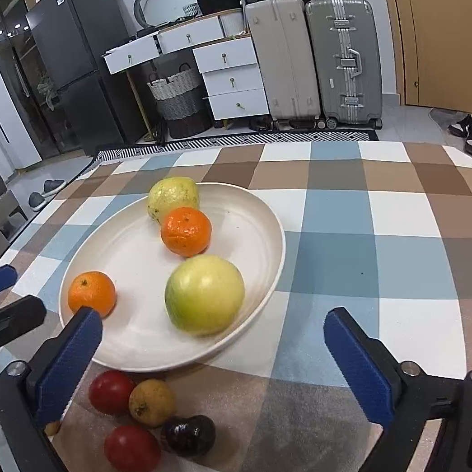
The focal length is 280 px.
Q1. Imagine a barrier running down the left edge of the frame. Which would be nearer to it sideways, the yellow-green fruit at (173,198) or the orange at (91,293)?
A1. the orange

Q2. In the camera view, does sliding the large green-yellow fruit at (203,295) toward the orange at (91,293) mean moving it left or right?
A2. left

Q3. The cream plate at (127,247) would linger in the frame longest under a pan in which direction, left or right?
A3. left

